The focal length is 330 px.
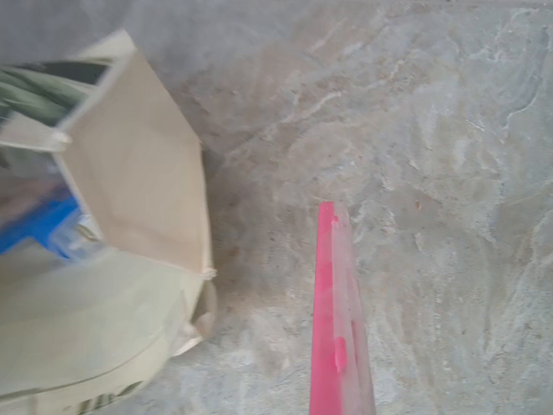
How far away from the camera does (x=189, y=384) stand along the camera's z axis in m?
0.346

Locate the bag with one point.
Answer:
(34,327)

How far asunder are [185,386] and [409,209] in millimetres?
300

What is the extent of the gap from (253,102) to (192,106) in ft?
0.279

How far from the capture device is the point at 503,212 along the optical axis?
0.331 m

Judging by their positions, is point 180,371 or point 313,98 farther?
point 313,98

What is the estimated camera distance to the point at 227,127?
470mm

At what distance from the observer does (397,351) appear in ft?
0.998

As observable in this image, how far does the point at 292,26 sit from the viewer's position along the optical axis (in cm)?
51.8

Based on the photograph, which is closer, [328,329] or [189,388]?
[328,329]

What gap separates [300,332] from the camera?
1.106 ft

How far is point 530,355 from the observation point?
269 millimetres

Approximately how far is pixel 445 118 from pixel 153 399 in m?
0.446

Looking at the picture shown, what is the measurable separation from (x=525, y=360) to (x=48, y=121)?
43.1 cm

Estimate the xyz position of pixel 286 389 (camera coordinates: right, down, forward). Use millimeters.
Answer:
(10, 170, 318)

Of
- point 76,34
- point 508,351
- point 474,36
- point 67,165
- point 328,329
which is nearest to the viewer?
point 328,329

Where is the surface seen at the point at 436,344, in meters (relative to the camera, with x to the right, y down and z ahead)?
(0.161, 0.128, 0.297)

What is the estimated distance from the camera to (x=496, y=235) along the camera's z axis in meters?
0.323
